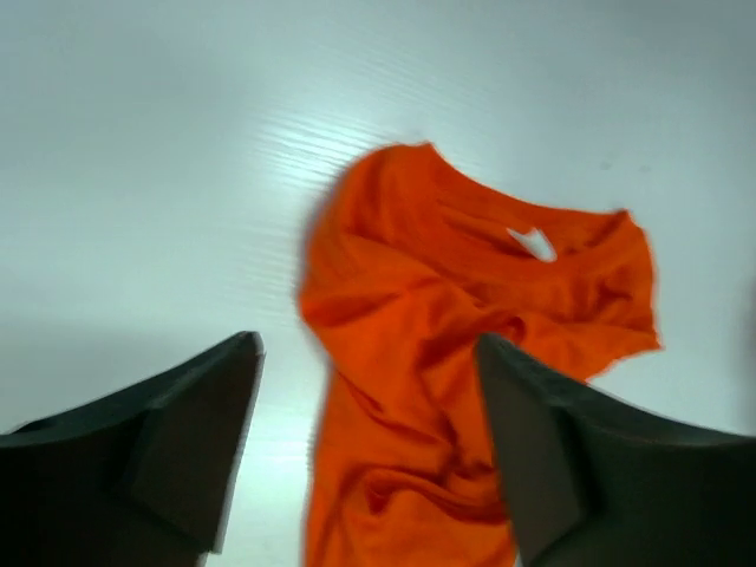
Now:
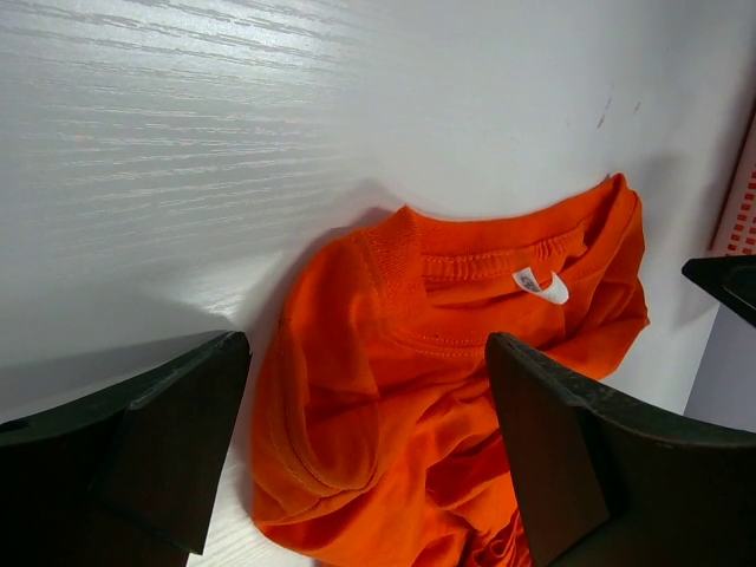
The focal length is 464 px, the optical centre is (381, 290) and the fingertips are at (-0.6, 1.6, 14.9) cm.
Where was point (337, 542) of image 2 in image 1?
[346, 330]
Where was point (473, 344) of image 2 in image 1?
[472, 267]
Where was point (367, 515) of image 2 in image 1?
[369, 326]
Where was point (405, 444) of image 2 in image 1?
[405, 302]
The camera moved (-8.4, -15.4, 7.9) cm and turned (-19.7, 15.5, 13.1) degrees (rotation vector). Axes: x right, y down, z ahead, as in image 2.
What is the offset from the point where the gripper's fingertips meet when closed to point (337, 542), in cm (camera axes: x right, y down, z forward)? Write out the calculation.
Same point in image 1: (346, 330)
Lens distortion: small
With the camera's turn undone = (346, 330) rotated by (19.7, -15.5, -13.1) degrees = (203, 189)
Disparity in y = 189 − 542 = -353 px
Pixels from centre = 189 − 290 = -101 px
Depth = (focal length × move down − pixels from centre × move ahead) ÷ disparity = (464 × (-15.4) − (-101) × 7.9) ÷ (-353) = (-7145.6 − (-797.9)) ÷ (-353) = -6347.7 ÷ (-353) = 18.0 cm
Right of the camera = (x − centre x) × depth ÷ focal length = (337 − 381) × 18.0 ÷ 464 = -1.7 cm
Down from the camera = (y − centre y) × depth ÷ focal length = (542 − 290) × 18.0 ÷ 464 = 9.8 cm
From the fingertips = (right, down, depth) − fingertips = (-1.7, 9.8, 18.0) − (-0.6, 1.6, 14.9) = (-1.1, 8.2, 3.1) cm
Between the fingers? no
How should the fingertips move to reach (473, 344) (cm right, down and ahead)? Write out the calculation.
Same point in image 1: (472, 267)
Lens distortion: small
With the camera's turn undone = (472, 267) rotated by (19.7, -15.5, -13.1) degrees = (320, 92)
Disparity in y = 92 − 344 = -252 px
Pixels from centre = 92 − 290 = -198 px
Depth = (focal length × move down − pixels from centre × move ahead) ÷ disparity = (464 × (-15.4) − (-198) × 7.9) ÷ (-252) = (-7145.6 − (-1564.2)) ÷ (-252) = -5581.4 ÷ (-252) = 22.1 cm
Right of the camera = (x − centre x) × depth ÷ focal length = (473 − 381) × 22.1 ÷ 464 = 4.4 cm
Down from the camera = (y − centre y) × depth ÷ focal length = (344 − 290) × 22.1 ÷ 464 = 2.6 cm
From the fingertips = (right, down, depth) − fingertips = (4.4, 2.6, 22.1) − (-0.6, 1.6, 14.9) = (5.0, 1.0, 7.2) cm
Between the fingers? no
